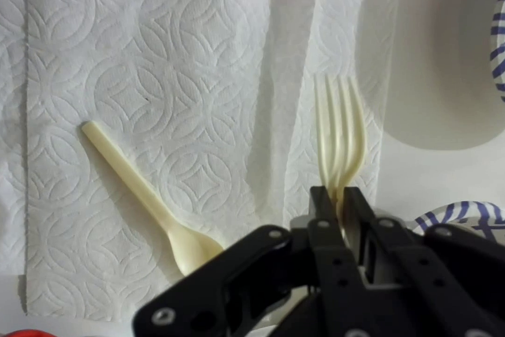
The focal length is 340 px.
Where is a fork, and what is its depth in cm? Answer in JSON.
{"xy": [340, 113], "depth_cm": 17.2}
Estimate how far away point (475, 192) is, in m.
0.29
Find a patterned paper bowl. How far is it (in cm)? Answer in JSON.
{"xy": [494, 223], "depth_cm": 26.7}
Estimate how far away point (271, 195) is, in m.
0.27
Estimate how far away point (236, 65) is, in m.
0.24
